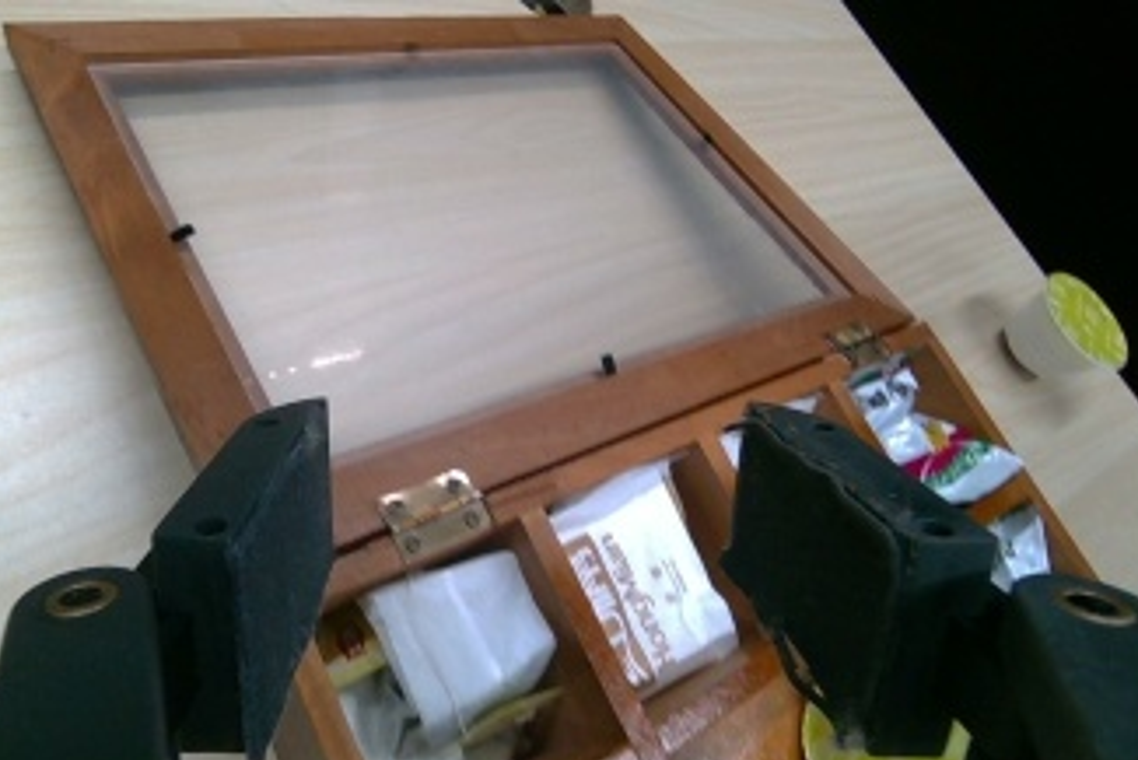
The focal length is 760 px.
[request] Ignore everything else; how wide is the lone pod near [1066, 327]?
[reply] It's about 5.2 cm across.
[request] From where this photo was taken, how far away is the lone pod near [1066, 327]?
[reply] Maybe 36.7 cm.
